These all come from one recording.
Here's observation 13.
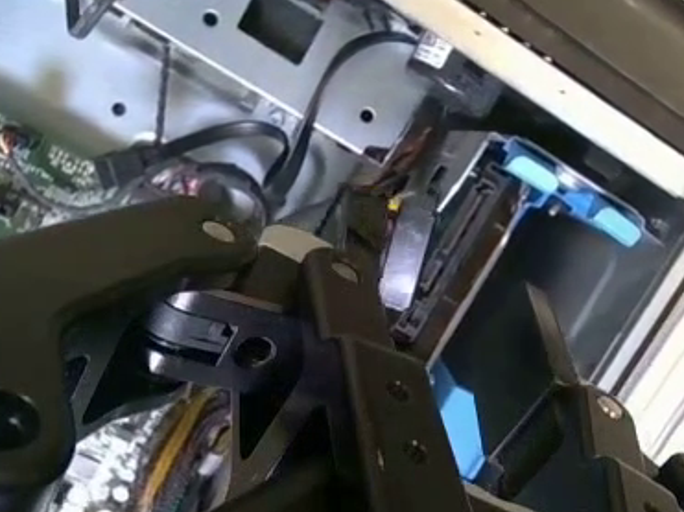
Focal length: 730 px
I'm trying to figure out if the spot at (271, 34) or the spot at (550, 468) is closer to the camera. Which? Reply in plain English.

When the spot at (271, 34) and the spot at (550, 468) are compared by distance to the camera, the closer is the spot at (550, 468).

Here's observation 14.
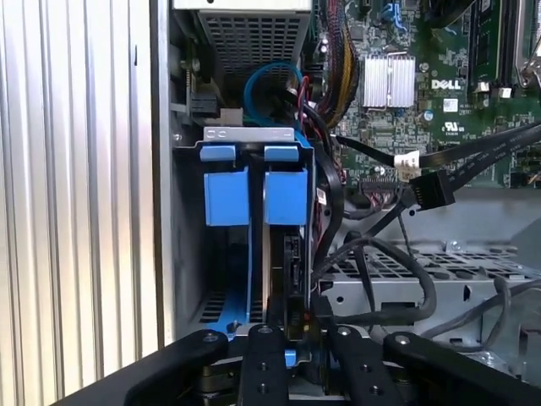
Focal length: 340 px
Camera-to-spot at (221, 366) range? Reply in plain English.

The distance between the lens and the spot at (221, 366) is 102 mm.

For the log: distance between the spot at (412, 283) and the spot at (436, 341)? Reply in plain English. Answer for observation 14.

The spot at (436, 341) lies at a distance from the spot at (412, 283) of about 42 mm.

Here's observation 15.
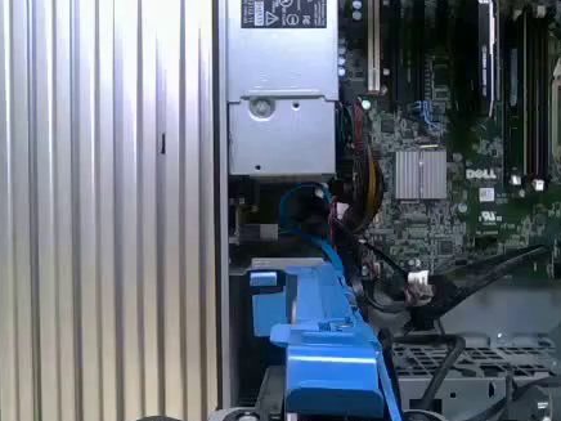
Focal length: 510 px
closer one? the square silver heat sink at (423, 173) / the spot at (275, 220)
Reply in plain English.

Between the square silver heat sink at (423, 173) and the spot at (275, 220), the one more in the foreground is the spot at (275, 220).

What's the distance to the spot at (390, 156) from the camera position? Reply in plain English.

From where the picture was taken, the spot at (390, 156) is about 443 mm away.

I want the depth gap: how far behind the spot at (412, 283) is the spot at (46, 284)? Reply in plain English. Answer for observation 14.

How much farther the spot at (46, 284) is than the spot at (412, 283) from the camera: 93 mm.

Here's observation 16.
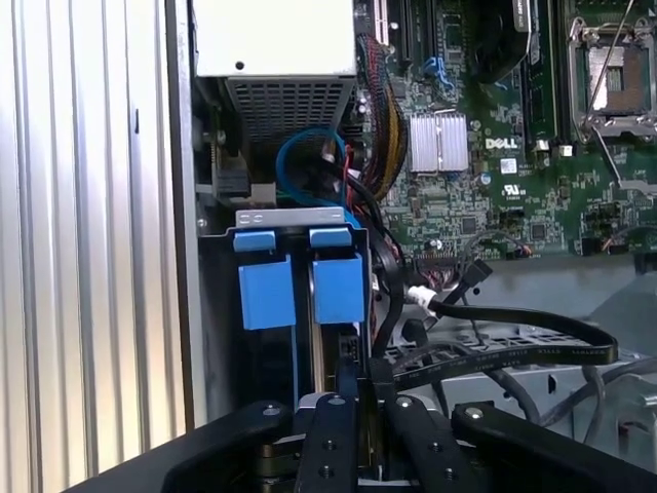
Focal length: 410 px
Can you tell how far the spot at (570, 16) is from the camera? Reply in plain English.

The image puts the spot at (570, 16) at a depth of 321 mm.

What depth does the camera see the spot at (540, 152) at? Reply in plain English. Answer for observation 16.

In camera coordinates, the spot at (540, 152) has a depth of 317 mm.

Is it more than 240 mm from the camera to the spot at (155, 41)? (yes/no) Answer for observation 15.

yes

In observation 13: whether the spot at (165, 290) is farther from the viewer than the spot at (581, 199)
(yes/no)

no

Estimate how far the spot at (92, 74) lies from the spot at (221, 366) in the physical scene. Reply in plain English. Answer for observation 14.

distance from the spot at (221, 366) to the spot at (92, 74) is roughly 308 mm

